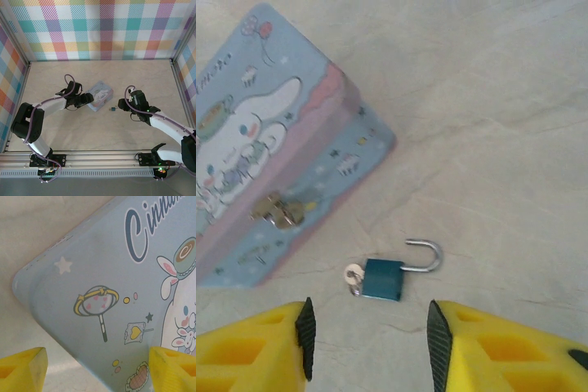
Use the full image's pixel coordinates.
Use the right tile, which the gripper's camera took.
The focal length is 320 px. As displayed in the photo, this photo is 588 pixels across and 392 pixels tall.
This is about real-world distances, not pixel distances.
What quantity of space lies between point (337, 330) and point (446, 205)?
0.365 ft

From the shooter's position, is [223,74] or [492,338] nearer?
[492,338]

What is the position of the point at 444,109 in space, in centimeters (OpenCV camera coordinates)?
(3.6, -6.0, 22.6)

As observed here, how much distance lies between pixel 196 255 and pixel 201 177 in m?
0.051

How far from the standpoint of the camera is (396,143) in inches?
9.23

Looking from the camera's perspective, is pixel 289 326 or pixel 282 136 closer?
pixel 289 326

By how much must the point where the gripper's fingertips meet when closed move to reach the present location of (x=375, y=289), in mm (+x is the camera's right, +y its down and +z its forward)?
(-4, 23, 108)

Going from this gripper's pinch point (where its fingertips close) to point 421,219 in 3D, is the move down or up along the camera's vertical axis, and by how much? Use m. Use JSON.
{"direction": "up", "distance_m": 0.020}

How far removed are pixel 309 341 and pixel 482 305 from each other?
0.125m

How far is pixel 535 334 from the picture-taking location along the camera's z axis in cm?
7.2

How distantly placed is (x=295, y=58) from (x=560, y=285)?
196mm

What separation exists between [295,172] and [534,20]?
0.184m

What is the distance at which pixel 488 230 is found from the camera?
0.194 m

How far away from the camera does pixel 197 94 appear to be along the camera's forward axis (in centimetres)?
22.4

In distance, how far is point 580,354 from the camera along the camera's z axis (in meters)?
0.065

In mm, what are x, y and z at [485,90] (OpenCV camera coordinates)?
(61, -70, 218)

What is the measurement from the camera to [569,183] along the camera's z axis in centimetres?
18.4

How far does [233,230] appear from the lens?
0.183 meters

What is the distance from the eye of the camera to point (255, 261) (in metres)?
0.219

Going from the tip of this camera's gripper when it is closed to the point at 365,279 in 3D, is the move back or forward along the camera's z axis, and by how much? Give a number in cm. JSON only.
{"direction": "forward", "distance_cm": 11.2}

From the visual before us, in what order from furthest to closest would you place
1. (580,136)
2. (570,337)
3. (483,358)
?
(580,136)
(570,337)
(483,358)

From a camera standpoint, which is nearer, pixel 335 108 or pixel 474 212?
pixel 335 108

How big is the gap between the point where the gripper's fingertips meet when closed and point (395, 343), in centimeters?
11.9

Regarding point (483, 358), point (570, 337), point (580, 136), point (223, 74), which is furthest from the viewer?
point (223, 74)

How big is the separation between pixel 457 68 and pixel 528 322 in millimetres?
168

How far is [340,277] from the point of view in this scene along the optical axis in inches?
8.83

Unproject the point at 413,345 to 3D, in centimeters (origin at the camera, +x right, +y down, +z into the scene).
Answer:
(1.3, 9.0, 19.3)
